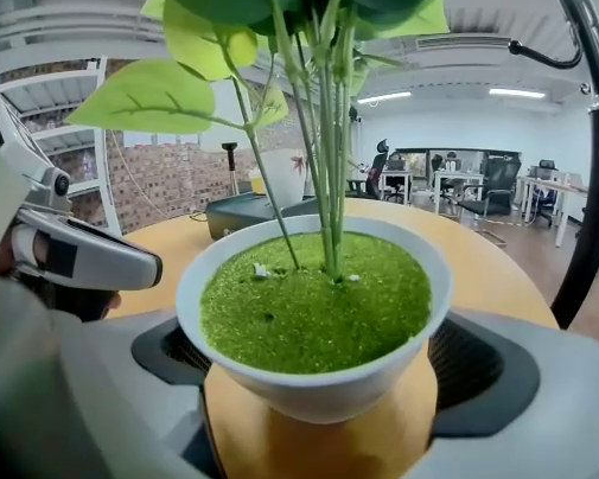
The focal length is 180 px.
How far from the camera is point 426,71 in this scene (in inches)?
73.63

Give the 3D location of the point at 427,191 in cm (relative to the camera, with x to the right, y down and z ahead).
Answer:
(327.3, -118.7, 382.0)

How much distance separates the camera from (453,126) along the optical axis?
277.1 centimetres

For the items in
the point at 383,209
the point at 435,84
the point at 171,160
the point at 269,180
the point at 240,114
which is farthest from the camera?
the point at 435,84

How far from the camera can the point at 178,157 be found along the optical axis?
1814 millimetres

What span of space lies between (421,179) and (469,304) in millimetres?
5241

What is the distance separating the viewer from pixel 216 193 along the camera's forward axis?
90.27 inches

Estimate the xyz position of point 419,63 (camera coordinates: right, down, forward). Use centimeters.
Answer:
(171.9, -262.6, 157.6)

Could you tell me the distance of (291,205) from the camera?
0.281 metres

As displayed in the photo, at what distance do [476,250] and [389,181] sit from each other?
3956 millimetres

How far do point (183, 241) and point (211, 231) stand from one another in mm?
102

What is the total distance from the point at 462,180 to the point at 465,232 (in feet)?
13.402

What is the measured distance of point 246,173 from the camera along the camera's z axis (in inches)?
100.21

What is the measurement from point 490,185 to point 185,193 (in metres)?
3.648

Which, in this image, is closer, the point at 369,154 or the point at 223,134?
the point at 223,134

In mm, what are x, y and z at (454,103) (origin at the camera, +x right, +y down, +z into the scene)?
(3439, -3023, 2468)

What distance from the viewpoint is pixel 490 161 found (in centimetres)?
258.3

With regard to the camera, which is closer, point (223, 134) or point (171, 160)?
point (223, 134)

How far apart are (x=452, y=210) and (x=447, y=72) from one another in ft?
9.559

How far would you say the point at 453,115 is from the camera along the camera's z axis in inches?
103.91

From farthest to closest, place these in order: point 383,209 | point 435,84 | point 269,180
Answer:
1. point 435,84
2. point 383,209
3. point 269,180

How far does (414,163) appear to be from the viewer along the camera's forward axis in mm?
3921
